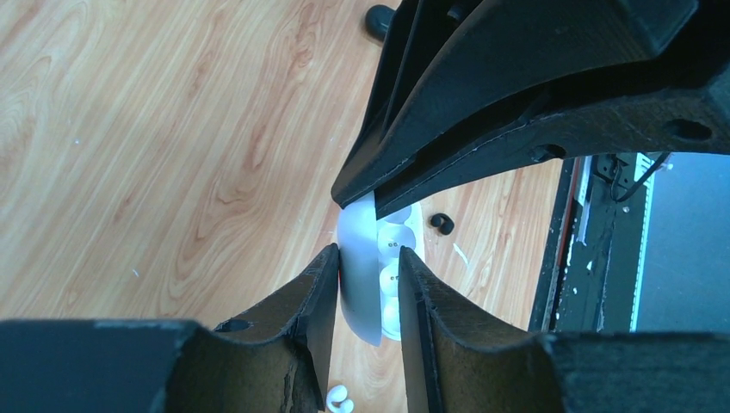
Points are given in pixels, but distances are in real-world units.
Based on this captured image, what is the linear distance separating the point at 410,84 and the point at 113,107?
33.3 cm

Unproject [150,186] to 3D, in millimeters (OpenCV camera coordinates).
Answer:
(-201, -22, 335)

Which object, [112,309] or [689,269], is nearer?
[112,309]

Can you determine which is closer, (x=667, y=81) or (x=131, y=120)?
(x=667, y=81)

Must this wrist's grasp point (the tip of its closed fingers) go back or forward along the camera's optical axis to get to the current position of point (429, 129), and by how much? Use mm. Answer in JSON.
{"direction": "back", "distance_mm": 47}

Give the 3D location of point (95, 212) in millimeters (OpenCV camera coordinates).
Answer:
(-239, 2, 318)

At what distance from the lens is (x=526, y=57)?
0.069m

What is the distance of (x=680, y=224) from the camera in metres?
0.557

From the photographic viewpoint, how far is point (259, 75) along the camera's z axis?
1.267 ft

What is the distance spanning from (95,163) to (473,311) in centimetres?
36.4

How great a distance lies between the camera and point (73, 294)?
30.3cm

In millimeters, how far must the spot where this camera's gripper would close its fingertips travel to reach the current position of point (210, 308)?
246

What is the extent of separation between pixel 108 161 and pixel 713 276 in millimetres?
803

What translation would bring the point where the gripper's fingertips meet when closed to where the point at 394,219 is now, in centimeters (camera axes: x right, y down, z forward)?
(1.1, -1.3, 0.3)

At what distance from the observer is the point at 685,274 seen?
0.542 metres

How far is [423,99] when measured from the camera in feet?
0.309

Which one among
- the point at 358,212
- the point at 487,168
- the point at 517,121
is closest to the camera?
the point at 517,121

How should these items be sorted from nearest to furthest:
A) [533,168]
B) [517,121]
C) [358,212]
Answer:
1. [517,121]
2. [358,212]
3. [533,168]

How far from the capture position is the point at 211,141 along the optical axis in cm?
35.9

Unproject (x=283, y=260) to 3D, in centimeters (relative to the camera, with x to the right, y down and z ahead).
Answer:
(-8.6, 4.9, 36.3)

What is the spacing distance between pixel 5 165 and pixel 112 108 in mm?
91

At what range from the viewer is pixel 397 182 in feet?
0.432

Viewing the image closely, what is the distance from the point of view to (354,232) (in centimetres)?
13.8

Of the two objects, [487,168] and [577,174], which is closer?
[487,168]

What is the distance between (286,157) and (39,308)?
239mm

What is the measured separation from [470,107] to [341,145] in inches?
12.63

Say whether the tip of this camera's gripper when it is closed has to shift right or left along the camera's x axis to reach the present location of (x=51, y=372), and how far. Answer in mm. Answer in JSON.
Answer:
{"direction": "left", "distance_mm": 27}
